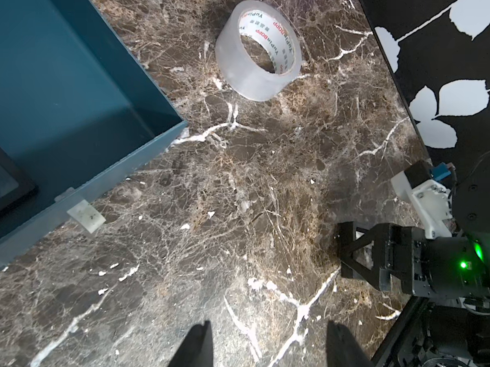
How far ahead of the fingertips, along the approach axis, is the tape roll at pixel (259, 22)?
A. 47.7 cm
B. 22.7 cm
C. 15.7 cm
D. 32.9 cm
D
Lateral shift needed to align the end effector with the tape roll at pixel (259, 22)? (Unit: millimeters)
Left by 20 mm
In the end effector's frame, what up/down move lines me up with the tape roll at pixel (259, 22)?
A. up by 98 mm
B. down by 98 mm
A
